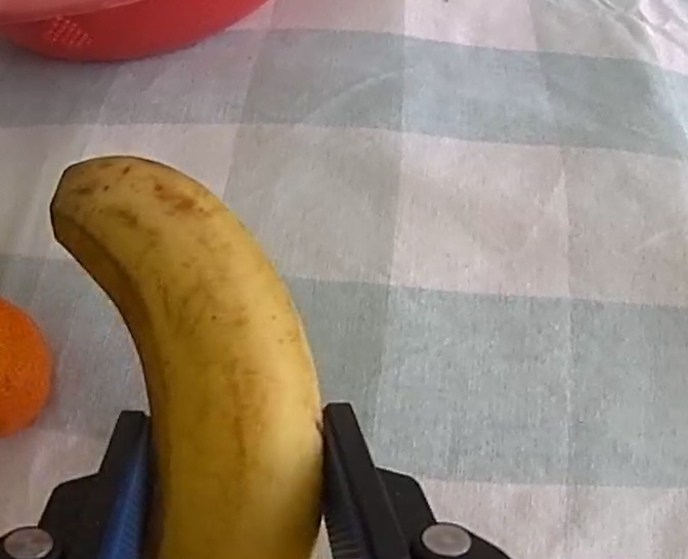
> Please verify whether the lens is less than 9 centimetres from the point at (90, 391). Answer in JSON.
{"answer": false}
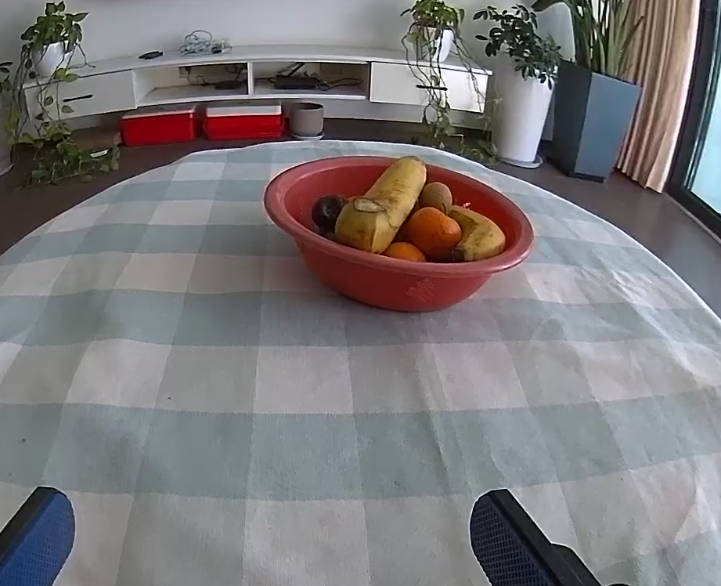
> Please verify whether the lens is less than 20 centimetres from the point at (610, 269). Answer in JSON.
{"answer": false}
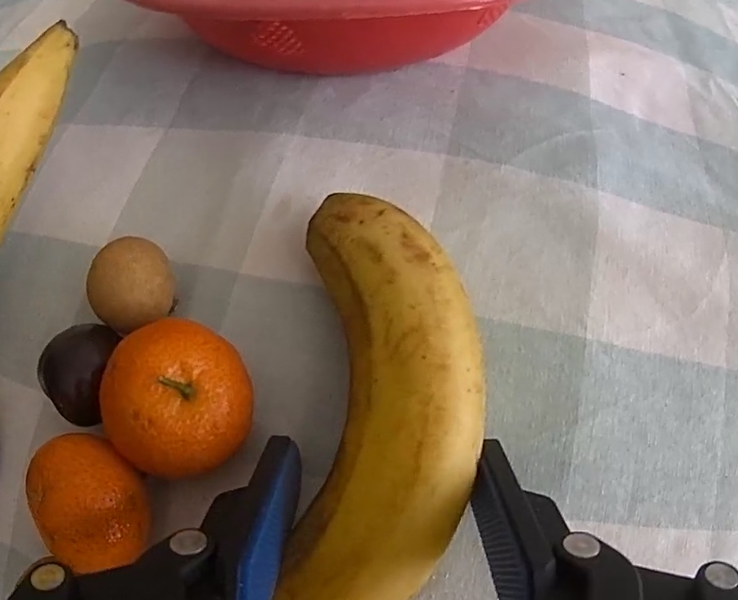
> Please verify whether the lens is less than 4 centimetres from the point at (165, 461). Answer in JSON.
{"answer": false}
